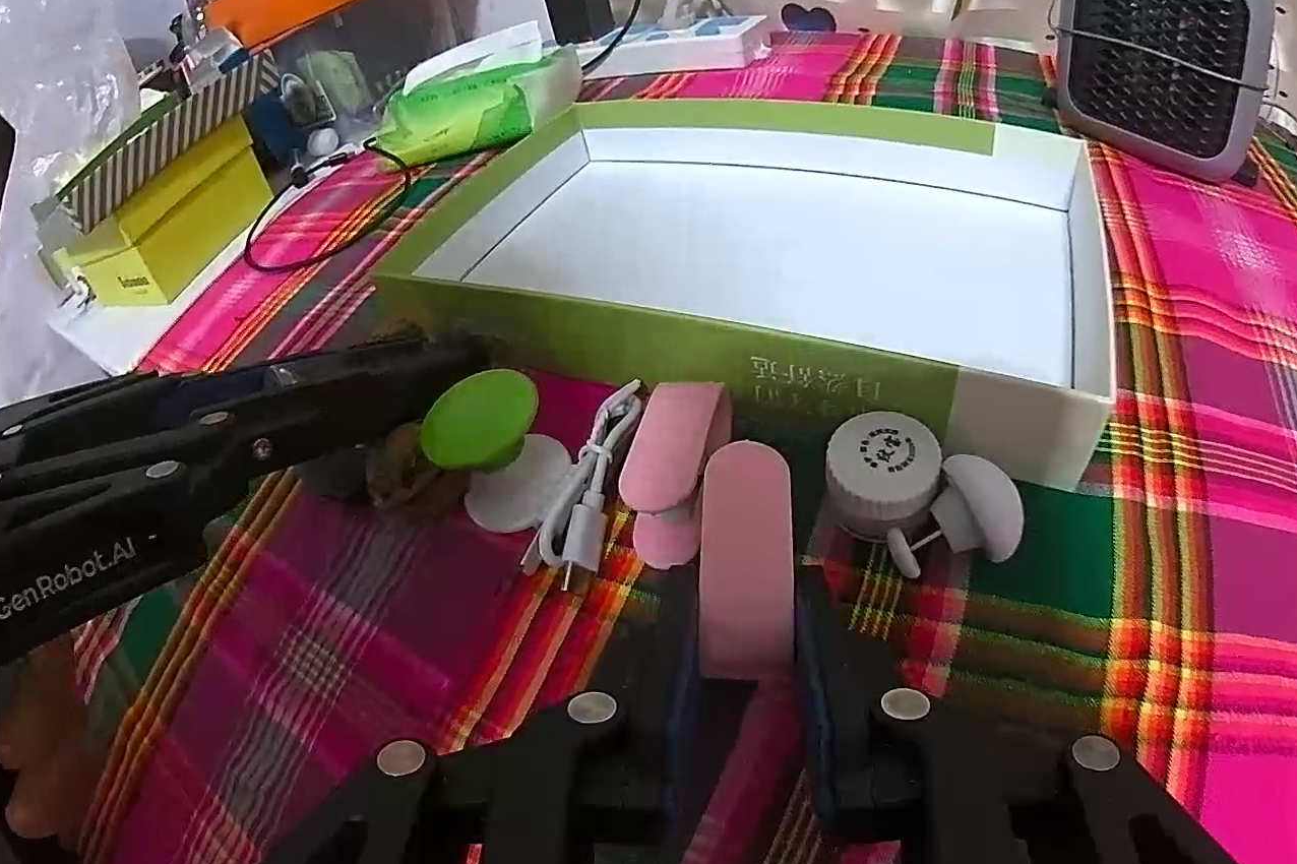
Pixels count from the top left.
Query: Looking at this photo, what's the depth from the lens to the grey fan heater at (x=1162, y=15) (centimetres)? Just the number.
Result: 20.3
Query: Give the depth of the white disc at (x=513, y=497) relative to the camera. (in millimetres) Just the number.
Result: 164
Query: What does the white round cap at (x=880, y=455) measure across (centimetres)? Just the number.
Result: 2.6
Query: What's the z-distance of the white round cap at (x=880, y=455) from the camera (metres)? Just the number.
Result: 0.141
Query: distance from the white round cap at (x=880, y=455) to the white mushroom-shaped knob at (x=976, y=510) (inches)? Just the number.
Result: 1.0
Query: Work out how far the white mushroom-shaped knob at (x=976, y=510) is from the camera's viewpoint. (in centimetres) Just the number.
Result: 12.5
